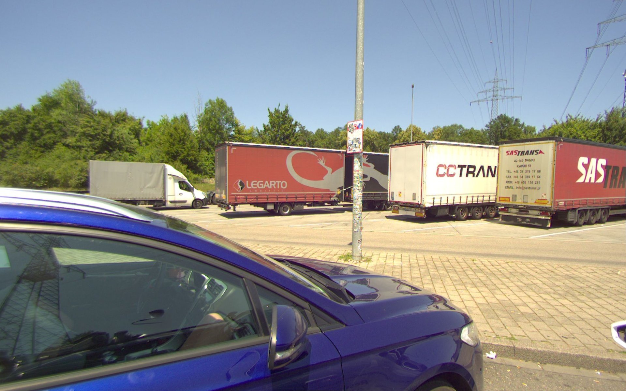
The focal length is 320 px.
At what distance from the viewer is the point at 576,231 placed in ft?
44.0

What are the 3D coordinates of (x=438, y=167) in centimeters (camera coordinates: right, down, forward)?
(626, -150, 1638)

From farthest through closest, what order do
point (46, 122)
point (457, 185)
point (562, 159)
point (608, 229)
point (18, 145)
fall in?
point (46, 122) → point (18, 145) → point (457, 185) → point (562, 159) → point (608, 229)

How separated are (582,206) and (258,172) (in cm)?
1689

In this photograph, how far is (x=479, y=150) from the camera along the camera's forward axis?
1800 centimetres

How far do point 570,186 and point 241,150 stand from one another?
16455 millimetres

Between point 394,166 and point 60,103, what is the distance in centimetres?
4178

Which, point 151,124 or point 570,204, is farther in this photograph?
point 151,124

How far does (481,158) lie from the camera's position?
59.5ft

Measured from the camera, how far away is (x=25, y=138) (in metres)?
37.9

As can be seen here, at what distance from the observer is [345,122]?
665 centimetres

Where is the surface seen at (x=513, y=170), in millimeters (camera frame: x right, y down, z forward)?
(9635, -1280, 15606)

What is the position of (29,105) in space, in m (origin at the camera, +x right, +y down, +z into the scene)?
(-37.18, -11.59, 41.74)

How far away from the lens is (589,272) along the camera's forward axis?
5.75 meters

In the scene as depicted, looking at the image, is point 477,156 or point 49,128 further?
point 49,128

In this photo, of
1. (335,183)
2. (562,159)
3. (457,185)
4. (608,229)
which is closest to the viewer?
(608,229)

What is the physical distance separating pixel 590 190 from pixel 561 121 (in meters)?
29.1

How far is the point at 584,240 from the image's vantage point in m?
11.0

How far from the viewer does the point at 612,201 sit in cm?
1792

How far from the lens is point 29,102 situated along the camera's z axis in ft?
137

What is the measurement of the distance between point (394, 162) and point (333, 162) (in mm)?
4591

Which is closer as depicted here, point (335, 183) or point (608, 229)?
point (608, 229)

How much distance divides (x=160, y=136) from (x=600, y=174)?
39.4 metres
